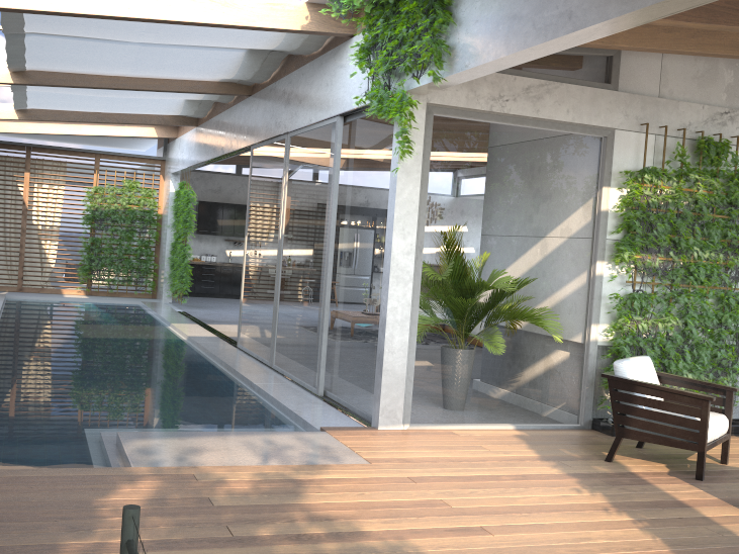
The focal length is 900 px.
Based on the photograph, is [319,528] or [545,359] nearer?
[319,528]

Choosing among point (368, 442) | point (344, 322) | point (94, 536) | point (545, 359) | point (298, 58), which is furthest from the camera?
point (298, 58)

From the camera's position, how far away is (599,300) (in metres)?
7.91

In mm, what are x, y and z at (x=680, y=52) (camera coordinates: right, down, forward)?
(2594, -1875, 7502)

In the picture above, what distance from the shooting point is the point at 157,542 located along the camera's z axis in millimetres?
4207

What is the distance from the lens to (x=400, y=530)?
468cm

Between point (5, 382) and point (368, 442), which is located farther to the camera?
point (5, 382)

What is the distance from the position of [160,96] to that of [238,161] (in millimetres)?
8162

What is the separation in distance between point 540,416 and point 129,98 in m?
9.27

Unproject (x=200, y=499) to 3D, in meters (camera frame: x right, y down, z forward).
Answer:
(-0.93, 1.23, 4.93)

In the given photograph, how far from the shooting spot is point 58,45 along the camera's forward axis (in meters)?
9.86

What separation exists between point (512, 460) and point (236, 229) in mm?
16033

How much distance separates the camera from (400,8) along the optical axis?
6.59m

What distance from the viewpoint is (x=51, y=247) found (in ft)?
64.2

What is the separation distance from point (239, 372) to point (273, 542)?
5.66 meters

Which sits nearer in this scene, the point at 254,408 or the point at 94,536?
the point at 94,536

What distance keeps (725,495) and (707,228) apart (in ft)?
9.67

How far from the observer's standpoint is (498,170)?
24.7ft

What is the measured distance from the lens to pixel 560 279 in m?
7.81

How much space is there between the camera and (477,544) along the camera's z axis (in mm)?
4549

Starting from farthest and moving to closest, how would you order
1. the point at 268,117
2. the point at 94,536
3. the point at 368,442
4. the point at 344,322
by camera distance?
the point at 268,117
the point at 344,322
the point at 368,442
the point at 94,536

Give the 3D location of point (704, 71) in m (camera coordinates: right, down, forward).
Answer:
(3.05, -1.87, 8.20)

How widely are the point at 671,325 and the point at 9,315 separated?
10.8 meters
